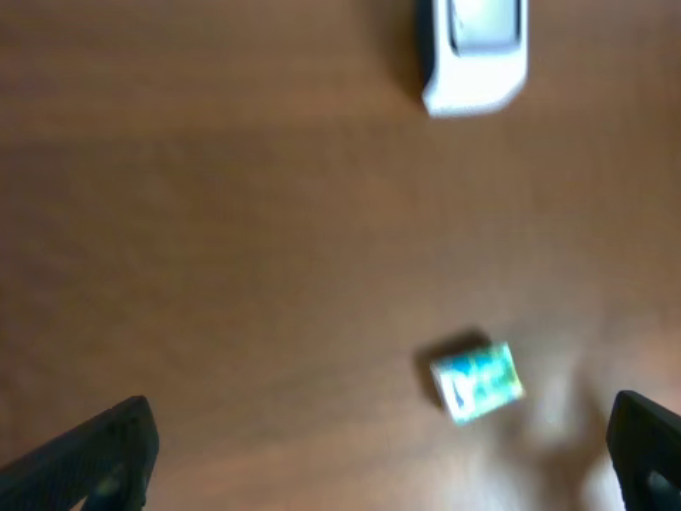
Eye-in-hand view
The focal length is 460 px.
(1) Distance the end effector must still advance to draw even with the packet at (477,382)?
Solution: 25.5 centimeters
(2) can u tell if the packet at (477,382) is left or right of gripper
Solution: right
(3) What distance separates the scanner at (474,51) from the camera?
Solution: 39.6 centimeters
(4) Lining up with the scanner at (474,51) — what's the left/right and up/down move for the gripper?
Solution: 7.6 centimeters to the right, 5.6 centimeters up
